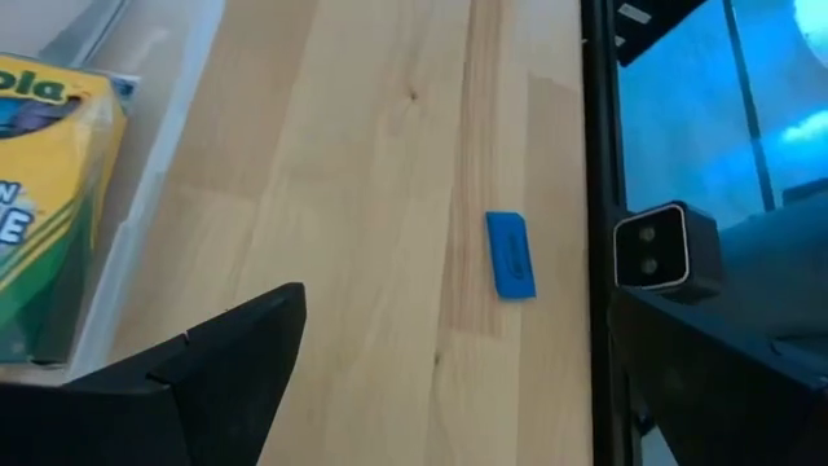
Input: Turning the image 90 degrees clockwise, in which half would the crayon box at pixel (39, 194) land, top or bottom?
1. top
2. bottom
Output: 1
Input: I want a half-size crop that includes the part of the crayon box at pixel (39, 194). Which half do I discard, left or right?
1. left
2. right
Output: 2
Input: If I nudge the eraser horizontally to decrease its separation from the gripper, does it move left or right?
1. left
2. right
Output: 1
